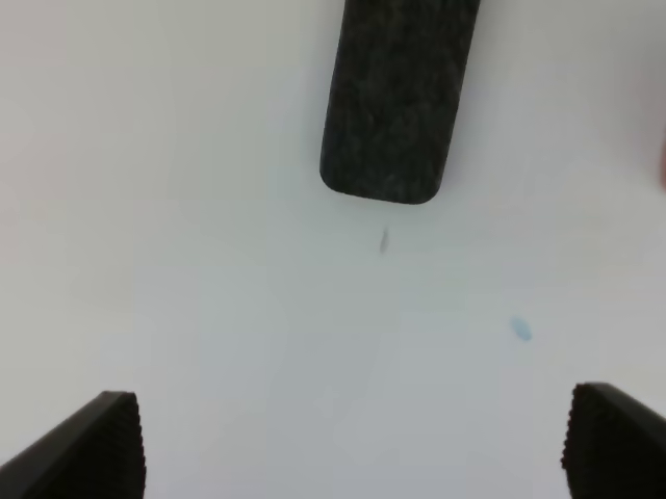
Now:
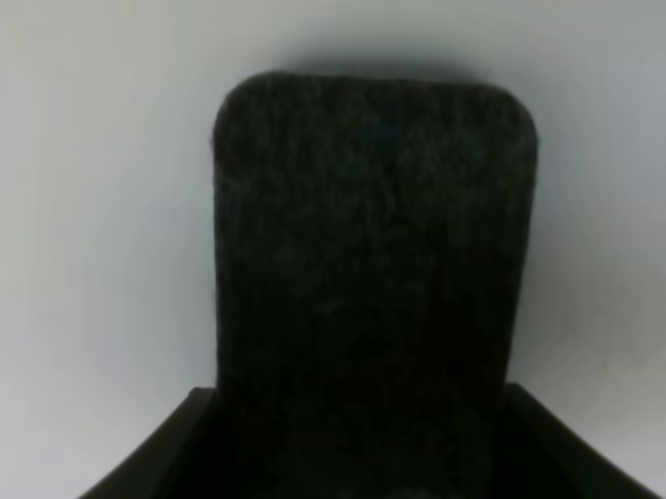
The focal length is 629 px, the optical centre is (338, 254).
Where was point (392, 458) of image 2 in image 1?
[411, 81]
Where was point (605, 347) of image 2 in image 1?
[514, 56]
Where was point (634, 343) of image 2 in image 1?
[528, 54]
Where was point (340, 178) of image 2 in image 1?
out of view
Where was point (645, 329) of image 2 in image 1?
[534, 46]
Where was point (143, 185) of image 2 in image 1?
out of view
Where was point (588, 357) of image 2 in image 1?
[506, 61]
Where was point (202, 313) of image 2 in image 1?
[321, 25]
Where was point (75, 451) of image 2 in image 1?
[244, 103]
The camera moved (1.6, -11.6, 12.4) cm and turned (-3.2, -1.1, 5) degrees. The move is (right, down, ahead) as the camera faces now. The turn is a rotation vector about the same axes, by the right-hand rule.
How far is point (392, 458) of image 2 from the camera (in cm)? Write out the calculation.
In image 1: (411, 81)
Lens distortion: small
Corrected for the turn = (411, 81) rotated by (3.2, 1.1, -5) degrees = (407, 36)
Parallax in y = 36 - 458 = -422 px
Pixels from centre = 36 - 254 = -218 px
Depth = (focal length · move down - pixels from centre · move ahead) / parallax = (629 · (-11.6) - (-218) · 12.4) / (-422) = (-7296.4 - (-2703.2)) / (-422) = -4593.2 / (-422) = 10.9 cm
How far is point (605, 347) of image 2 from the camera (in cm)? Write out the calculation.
In image 1: (514, 56)
Lens distortion: small
Corrected for the turn = (514, 56) rotated by (3.2, 1.1, -5) degrees = (511, 0)
Parallax in y = 0 - 347 = -347 px
Pixels from centre = 0 - 254 = -254 px
Depth = (focal length · move down - pixels from centre · move ahead) / parallax = (629 · (-11.6) - (-254) · 12.4) / (-347) = (-7296.4 - (-3149.6)) / (-347) = -4146.8 / (-347) = 12.0 cm
